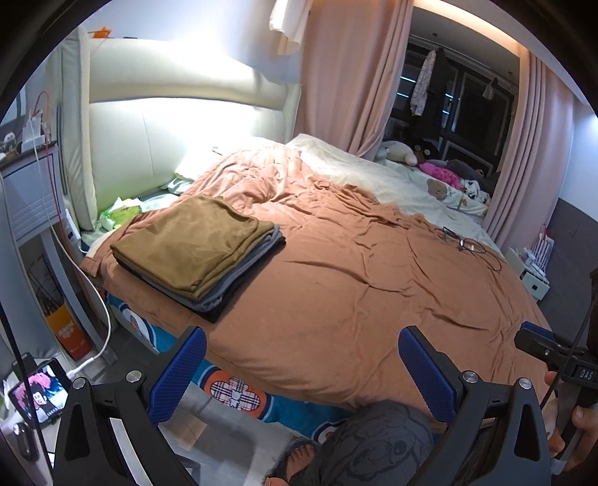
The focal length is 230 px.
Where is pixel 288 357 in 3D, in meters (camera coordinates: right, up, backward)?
(-0.018, -0.158, -0.344)

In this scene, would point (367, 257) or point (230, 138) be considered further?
point (230, 138)

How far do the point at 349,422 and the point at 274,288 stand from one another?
29.9cm

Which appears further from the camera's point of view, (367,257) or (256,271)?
(367,257)

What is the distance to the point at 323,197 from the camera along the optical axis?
3.227ft

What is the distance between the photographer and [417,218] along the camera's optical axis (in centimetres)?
103.3

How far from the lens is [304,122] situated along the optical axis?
166.0cm

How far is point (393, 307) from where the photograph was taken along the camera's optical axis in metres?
0.49

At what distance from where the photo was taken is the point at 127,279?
38.6 centimetres

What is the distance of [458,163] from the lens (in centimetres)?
157.3

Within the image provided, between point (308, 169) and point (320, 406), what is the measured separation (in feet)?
3.39

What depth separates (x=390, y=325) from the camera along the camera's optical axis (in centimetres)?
44.0

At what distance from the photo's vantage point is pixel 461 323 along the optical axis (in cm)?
47.4

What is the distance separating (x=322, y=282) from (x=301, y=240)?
0.627 ft

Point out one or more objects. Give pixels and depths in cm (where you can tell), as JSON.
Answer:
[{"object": "orange bedspread", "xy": [355, 291], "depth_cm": 52.6}, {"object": "nightstand", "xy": [29, 187]}, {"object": "phone", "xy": [38, 393]}, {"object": "padded headboard", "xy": [169, 123], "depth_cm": 65.9}]

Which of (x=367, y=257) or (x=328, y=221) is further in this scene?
(x=328, y=221)

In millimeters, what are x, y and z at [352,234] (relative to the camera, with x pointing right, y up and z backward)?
(183, 86, -787)

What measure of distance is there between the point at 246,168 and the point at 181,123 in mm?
351
